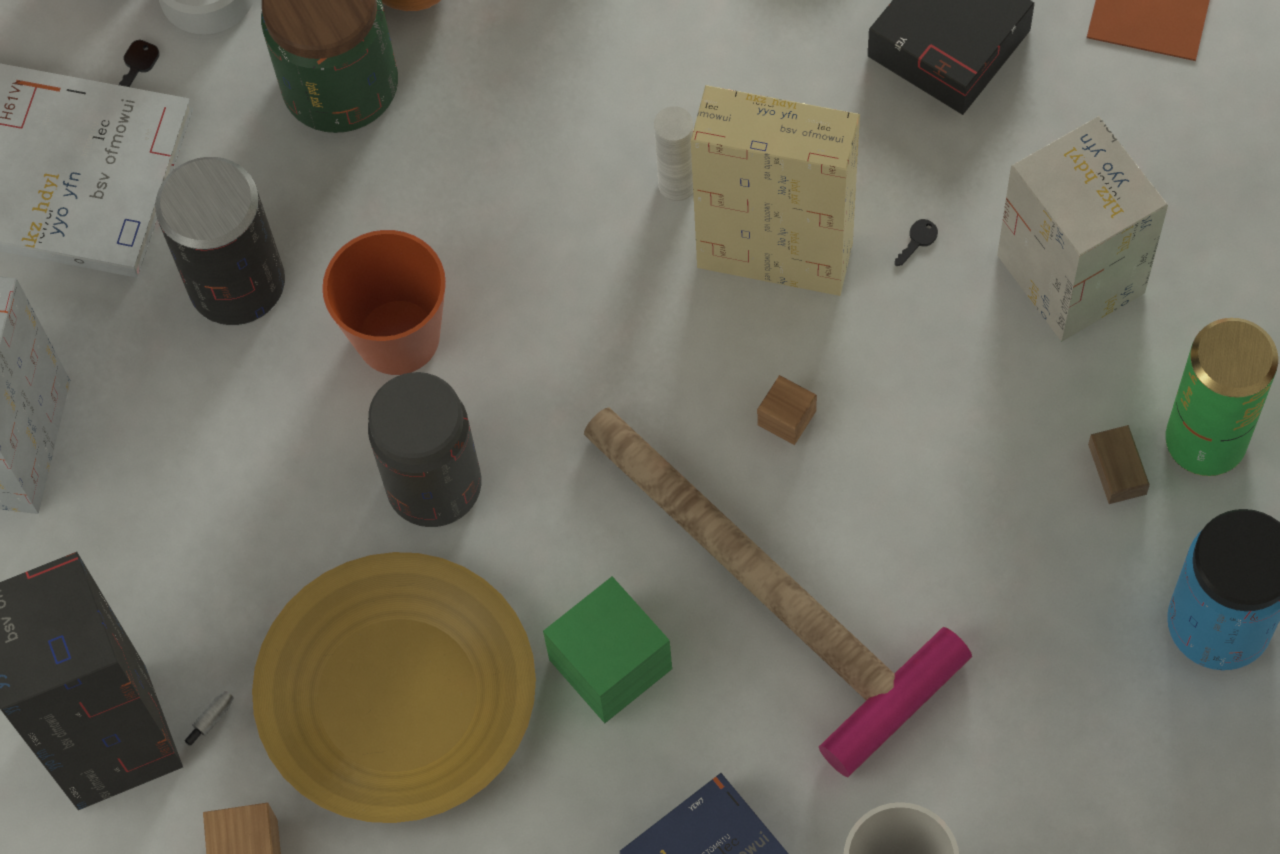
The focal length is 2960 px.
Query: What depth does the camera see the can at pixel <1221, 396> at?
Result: 5.9 feet
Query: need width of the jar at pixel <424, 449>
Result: 0.2 feet
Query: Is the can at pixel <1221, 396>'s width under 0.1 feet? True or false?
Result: false
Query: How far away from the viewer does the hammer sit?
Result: 6.1 feet
